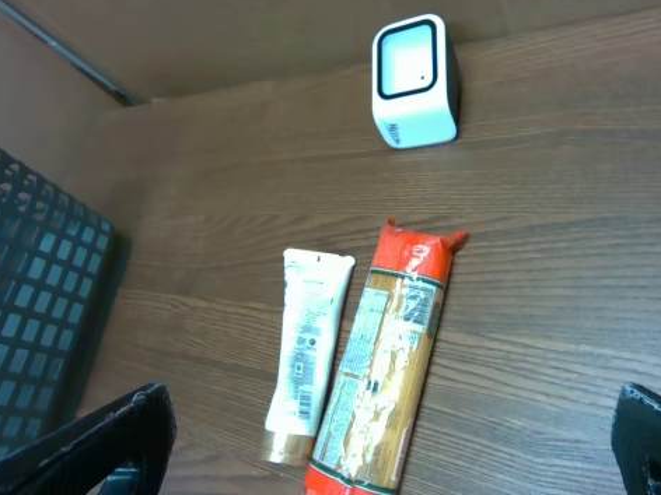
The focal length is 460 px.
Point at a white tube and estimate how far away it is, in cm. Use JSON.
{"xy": [318, 271], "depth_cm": 46.8}
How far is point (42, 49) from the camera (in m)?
0.921
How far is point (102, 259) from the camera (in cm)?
64.8
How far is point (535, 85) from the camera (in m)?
0.508
